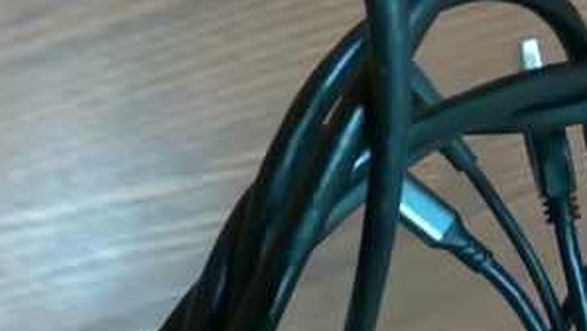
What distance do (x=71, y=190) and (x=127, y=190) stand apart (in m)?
0.032

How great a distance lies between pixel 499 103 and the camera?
10.6 cm

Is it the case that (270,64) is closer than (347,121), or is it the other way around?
(347,121)

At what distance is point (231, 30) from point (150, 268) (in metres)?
0.166

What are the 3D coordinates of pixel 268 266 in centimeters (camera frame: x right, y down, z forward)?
(-0.3, 1.3, 8.1)

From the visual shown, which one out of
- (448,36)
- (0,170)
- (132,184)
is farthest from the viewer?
(448,36)

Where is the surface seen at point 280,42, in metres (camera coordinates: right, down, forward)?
(-0.010, -0.081, 0.438)

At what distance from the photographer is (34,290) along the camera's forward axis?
0.336 m

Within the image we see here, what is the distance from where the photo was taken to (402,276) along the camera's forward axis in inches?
16.73

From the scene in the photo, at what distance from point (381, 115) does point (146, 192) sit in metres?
0.311

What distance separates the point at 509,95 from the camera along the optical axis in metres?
0.108

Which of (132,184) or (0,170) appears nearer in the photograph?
(0,170)

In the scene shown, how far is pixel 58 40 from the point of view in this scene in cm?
38.1

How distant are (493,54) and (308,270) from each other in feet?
0.734

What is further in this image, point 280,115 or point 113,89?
point 280,115

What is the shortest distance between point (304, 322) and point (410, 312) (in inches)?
2.92

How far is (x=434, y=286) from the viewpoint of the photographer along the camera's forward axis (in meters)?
0.432

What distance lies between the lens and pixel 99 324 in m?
0.344

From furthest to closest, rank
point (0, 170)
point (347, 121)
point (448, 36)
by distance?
1. point (448, 36)
2. point (0, 170)
3. point (347, 121)

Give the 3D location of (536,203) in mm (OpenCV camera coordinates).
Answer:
(170, 29, 479)

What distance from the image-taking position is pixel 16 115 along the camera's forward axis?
359 millimetres

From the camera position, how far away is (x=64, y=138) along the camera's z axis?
0.366 metres

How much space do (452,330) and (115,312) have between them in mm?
220
